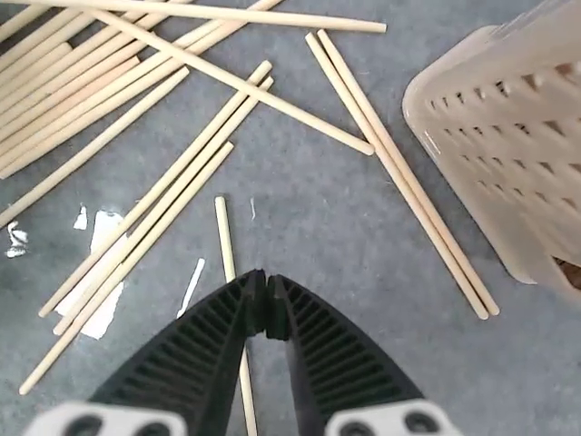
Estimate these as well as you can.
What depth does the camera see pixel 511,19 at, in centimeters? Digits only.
22.6
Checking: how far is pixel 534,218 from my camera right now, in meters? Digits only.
0.178
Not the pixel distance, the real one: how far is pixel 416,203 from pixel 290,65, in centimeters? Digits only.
10.5
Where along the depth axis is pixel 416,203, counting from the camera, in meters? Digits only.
0.239
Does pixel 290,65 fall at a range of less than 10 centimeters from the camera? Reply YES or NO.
NO
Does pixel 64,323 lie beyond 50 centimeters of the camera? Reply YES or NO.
NO
